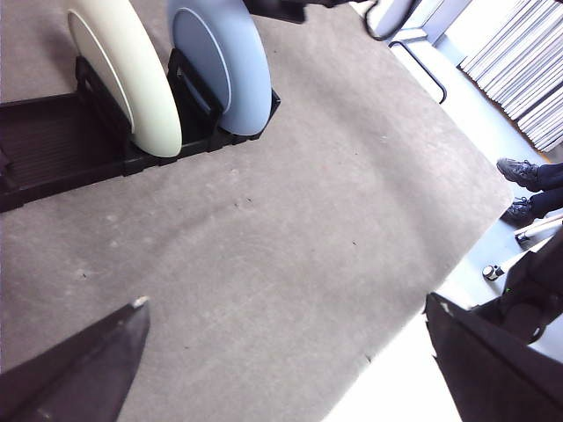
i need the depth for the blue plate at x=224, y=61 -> That's 0.416 meters.
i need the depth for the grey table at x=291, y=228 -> That's 0.537 meters.
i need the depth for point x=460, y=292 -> That's 0.632 meters.
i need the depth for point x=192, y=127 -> That's 0.543 meters.
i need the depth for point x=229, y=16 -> That's 0.387 meters.
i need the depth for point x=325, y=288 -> That's 0.508 meters.
